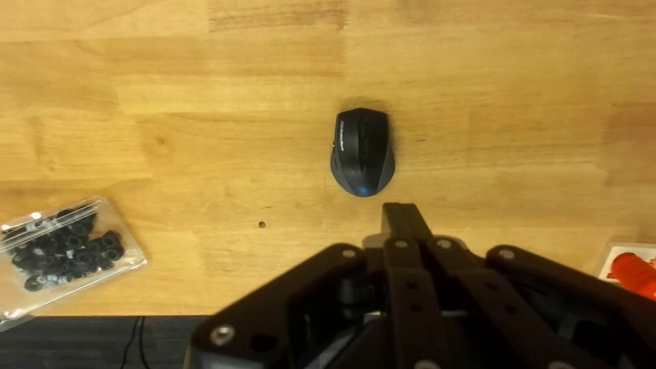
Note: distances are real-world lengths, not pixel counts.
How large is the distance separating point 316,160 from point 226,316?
341mm

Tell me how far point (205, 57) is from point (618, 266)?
1.721 ft

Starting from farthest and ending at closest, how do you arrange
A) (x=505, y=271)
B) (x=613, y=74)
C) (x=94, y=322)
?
1. (x=94, y=322)
2. (x=613, y=74)
3. (x=505, y=271)

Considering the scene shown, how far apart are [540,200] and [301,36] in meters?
0.326

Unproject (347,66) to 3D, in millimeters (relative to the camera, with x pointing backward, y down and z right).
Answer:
(-379, -120, 19)

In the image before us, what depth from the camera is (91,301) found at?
0.538 m

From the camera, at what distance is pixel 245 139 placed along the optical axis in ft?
1.374

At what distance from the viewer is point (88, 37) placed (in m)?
0.376

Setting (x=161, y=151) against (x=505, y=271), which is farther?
(x=161, y=151)

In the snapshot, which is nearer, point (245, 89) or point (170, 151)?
point (245, 89)

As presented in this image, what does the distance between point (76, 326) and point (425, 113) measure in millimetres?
1846

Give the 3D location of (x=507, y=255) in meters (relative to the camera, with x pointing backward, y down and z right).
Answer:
(-0.120, 0.022, 0.057)

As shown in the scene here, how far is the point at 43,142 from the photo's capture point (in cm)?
43.0

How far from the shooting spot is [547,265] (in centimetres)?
11.5

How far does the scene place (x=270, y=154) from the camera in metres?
0.426

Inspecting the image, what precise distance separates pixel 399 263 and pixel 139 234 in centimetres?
45.4

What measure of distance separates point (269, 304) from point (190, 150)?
36.6 cm

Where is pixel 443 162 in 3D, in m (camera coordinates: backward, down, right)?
(-0.422, -0.026, 0.130)

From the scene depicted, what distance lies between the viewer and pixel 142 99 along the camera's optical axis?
1.321 ft

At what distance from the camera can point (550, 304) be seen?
11.0 centimetres

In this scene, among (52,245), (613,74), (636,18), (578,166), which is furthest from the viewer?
(52,245)

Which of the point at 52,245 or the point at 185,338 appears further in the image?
the point at 185,338

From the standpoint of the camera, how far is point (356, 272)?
118 millimetres
